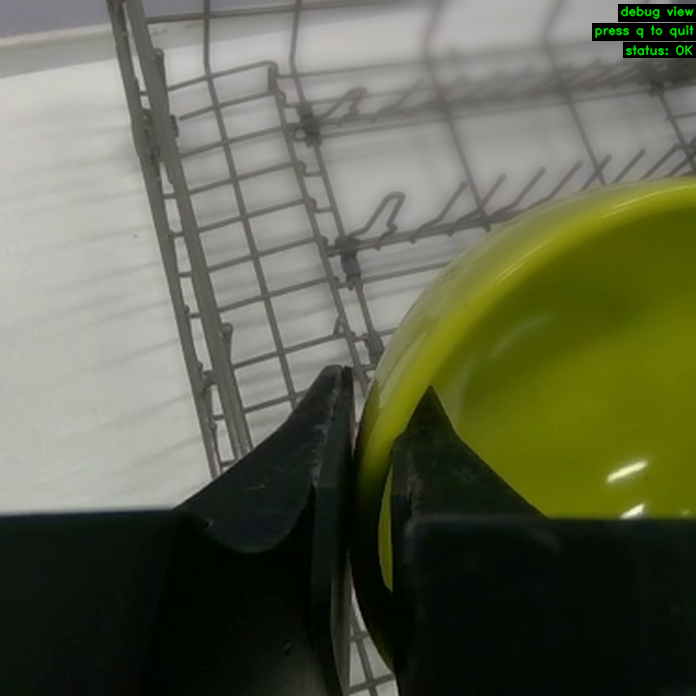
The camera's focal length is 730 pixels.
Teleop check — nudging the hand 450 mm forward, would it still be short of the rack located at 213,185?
no

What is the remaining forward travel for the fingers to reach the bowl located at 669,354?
Close to 14 mm.

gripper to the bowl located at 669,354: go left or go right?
Should be right.

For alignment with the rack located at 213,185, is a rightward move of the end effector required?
no

